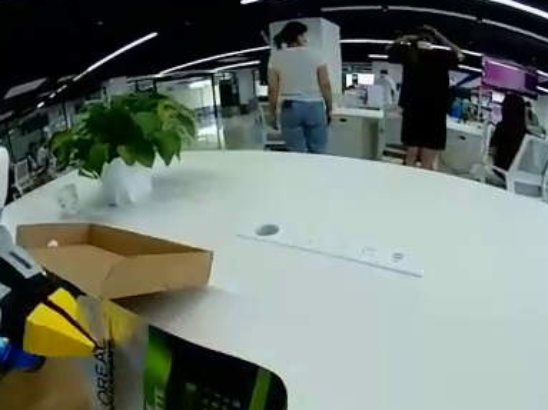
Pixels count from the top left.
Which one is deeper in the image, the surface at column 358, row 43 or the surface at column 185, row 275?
The surface at column 358, row 43.
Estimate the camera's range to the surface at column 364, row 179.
About 76.1 cm.
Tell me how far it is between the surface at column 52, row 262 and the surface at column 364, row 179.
About 69.7 cm.
